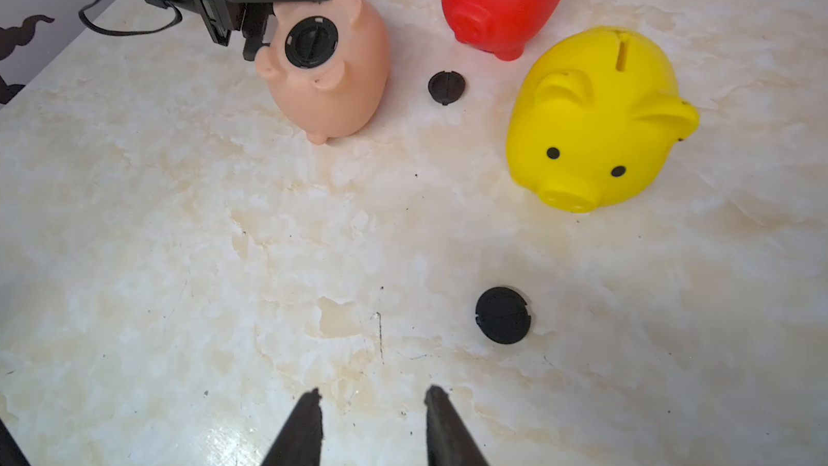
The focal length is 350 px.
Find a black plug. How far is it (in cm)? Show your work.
Pixel: (311, 42)
Endpoints: (285, 43), (337, 43)
Size in pixels = 337 - 285 = 52 px
Real size ≈ 4.3 cm
Distance = focal length * real size / size in pixels = 350 * 4.3 / 52 = 28.9 cm
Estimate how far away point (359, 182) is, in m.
0.32
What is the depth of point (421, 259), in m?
0.28
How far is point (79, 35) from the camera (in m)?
0.55
